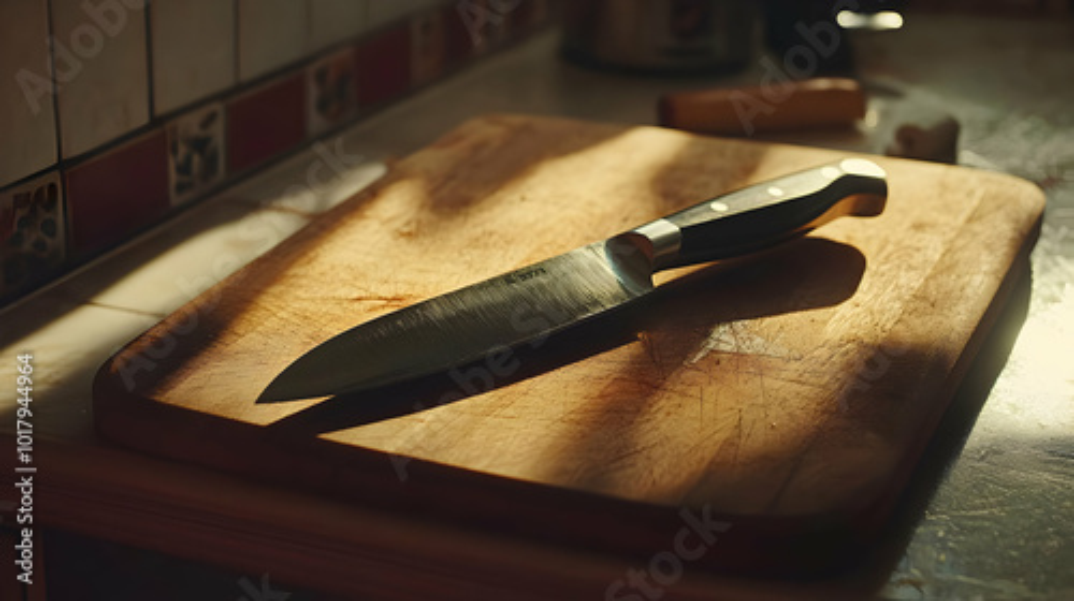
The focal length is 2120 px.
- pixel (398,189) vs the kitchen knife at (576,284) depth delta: 15 centimeters.
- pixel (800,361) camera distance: 95 centimeters.
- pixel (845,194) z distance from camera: 105 centimeters.
